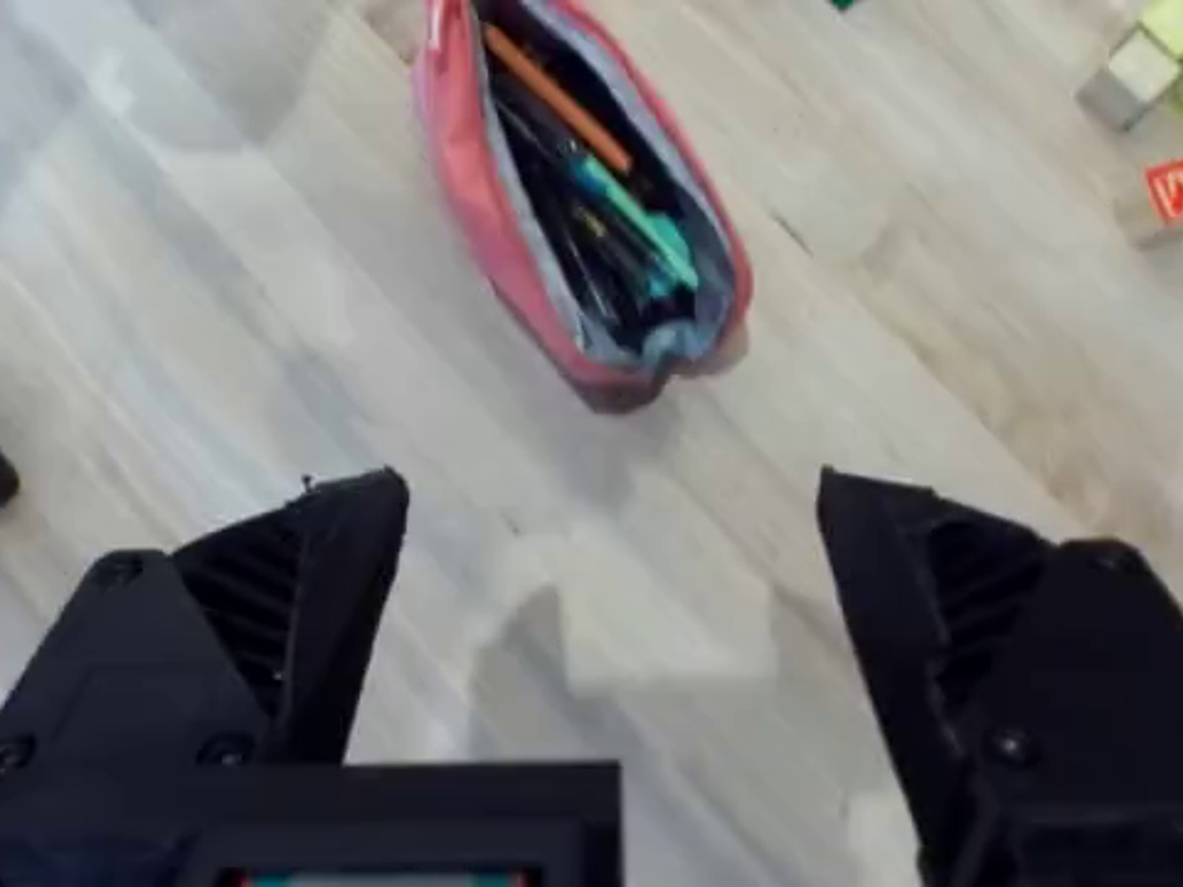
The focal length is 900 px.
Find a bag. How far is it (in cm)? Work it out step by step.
Location: (543, 208)
Opposite edges: (469, 238), (672, 120)
Span in pixels = √((672 - 469)² + (238 - 120)²) = 235 px
True span ≈ 10.4 cm
Depth = focal length · true span / span in pixels = 900 · 10.4 / 235 = 39.8 cm
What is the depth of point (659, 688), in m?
0.434
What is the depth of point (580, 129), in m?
0.447
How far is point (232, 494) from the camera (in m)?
0.451
